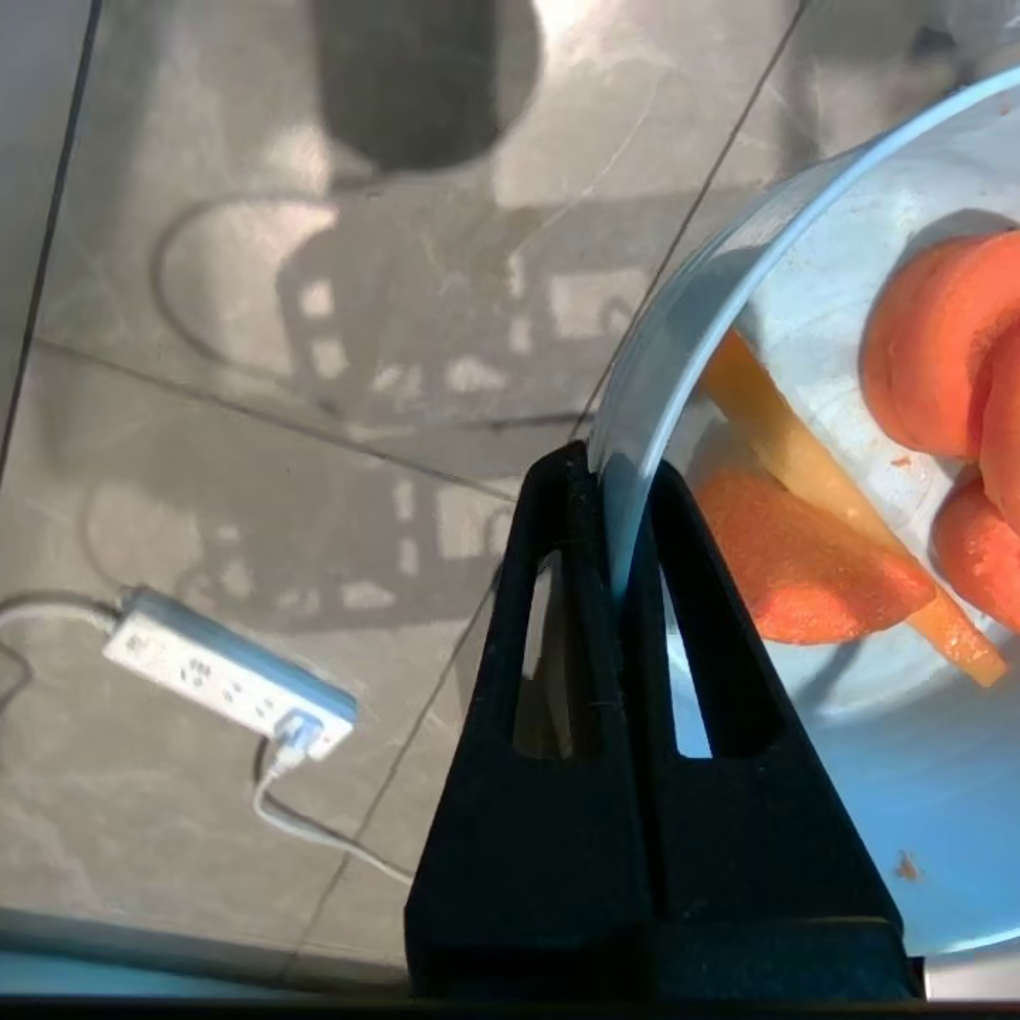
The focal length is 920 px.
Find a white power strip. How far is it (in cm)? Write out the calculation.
Location: (172, 646)
Opposite edges: (120, 619), (348, 733)
Size in pixels = √((348 - 120)² + (733 - 619)²) = 255 px
Actual size ≈ 20.4 cm
Depth = focal length · actual size / size in pixels = 920 · 20.4 / 255 = 73.6 cm
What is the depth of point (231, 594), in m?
0.72
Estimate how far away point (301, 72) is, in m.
0.52
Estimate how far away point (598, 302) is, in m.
0.62
